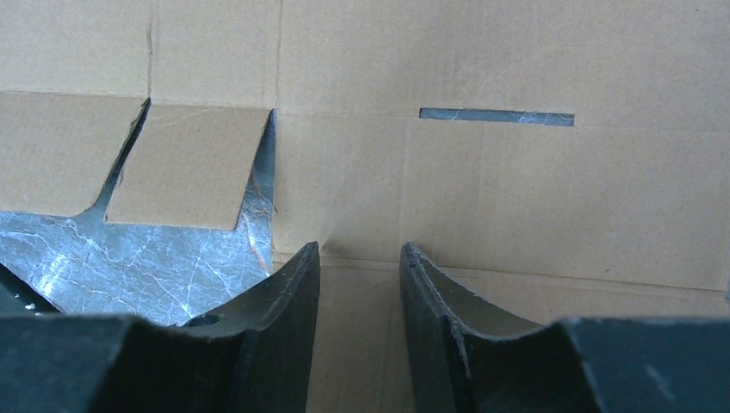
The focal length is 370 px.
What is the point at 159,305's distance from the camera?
169mm

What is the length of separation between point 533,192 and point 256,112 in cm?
11.5

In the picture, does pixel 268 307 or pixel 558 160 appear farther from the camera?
pixel 558 160

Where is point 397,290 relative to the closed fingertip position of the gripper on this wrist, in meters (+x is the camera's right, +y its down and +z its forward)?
(0.016, 0.017, 0.002)

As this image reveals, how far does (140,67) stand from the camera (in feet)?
0.53

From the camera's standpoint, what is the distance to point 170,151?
14.9cm

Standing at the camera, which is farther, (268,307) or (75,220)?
(75,220)

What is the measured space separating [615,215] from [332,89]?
120 mm

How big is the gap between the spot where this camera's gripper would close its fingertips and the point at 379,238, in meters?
0.009

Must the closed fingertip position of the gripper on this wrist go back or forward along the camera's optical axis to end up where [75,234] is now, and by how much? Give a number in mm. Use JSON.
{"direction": "forward", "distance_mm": 24}

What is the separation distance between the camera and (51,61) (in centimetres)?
16.7

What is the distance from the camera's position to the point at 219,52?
15.6 cm

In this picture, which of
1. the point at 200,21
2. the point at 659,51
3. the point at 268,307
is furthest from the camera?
the point at 200,21

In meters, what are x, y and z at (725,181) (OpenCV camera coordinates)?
(0.132, -0.009, 0.135)

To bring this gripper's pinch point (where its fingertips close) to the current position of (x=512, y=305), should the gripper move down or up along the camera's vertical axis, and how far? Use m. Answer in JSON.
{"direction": "down", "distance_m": 0.022}

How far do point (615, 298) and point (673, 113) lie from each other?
72 mm

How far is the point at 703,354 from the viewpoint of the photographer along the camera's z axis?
3.1cm

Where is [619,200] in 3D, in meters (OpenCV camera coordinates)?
(0.097, -0.003, 0.139)

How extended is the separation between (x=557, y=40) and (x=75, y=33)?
8.02 inches

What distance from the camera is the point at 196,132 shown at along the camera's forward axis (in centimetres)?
15.2

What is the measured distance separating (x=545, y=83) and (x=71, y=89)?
0.20 m

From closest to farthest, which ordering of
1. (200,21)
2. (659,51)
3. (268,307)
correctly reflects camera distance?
(268,307)
(659,51)
(200,21)

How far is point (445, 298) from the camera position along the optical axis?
0.290 feet

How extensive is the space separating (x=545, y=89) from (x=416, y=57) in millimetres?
51

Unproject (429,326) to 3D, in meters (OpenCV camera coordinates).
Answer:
(0.014, 0.026, 0.080)

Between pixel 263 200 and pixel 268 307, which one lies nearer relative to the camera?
pixel 268 307

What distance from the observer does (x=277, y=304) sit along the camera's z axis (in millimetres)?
84
